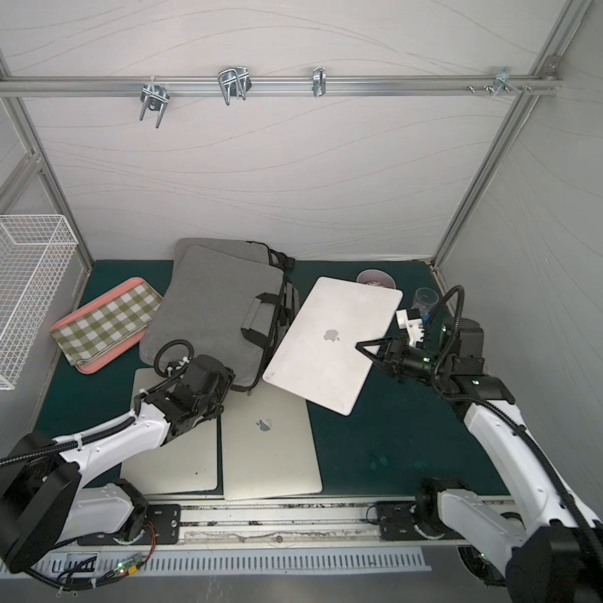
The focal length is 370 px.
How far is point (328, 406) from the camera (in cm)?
73.1
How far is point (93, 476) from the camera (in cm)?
48.1
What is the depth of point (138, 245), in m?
1.202
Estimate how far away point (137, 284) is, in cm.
116.4
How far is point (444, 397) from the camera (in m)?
0.594
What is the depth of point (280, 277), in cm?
108.4
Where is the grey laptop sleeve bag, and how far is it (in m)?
(238, 311), 0.981 m
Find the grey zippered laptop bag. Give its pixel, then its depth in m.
(260, 252), 1.160 m
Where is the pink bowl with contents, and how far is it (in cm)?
(380, 278), 114.3 cm
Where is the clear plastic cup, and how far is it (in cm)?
(422, 299), 106.8 cm
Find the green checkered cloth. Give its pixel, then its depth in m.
(86, 337), 1.042 m
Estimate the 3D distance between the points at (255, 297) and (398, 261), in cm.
56.6
